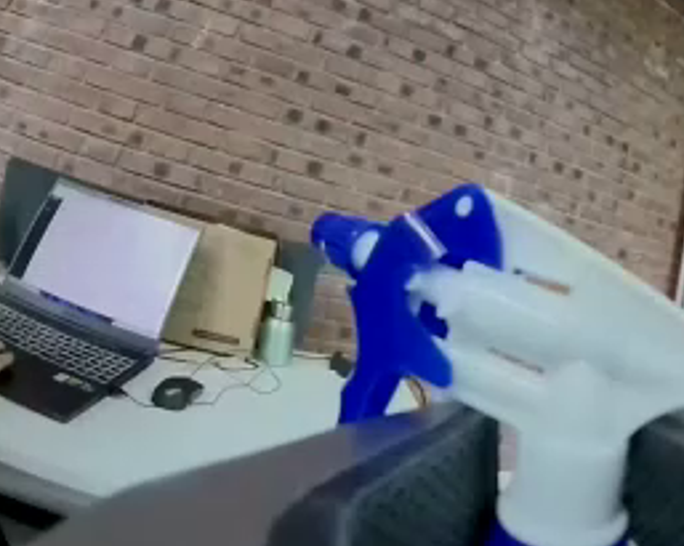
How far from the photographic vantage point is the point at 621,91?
3.616 ft

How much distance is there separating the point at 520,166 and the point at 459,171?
0.681 feet

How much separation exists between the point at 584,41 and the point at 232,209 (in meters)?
1.257

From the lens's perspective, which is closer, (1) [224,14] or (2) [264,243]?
(2) [264,243]

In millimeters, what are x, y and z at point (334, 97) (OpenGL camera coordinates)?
(-46, 471, -1088)

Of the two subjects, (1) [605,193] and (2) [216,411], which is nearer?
(2) [216,411]

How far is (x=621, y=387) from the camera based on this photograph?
0.069 metres

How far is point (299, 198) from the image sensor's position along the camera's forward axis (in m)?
1.122

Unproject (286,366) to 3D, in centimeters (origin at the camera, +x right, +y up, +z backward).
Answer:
(-12.7, -20.3, -96.2)

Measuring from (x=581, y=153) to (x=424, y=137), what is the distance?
0.555 m

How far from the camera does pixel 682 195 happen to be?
1.170 m

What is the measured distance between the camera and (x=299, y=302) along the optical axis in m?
1.013

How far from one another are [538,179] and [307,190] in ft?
2.301

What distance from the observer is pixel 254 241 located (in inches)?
36.37

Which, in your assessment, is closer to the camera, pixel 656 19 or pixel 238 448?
pixel 238 448

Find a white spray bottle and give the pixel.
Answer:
(544, 400)

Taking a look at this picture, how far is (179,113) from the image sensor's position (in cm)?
108.4

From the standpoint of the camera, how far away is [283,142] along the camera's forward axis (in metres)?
1.102
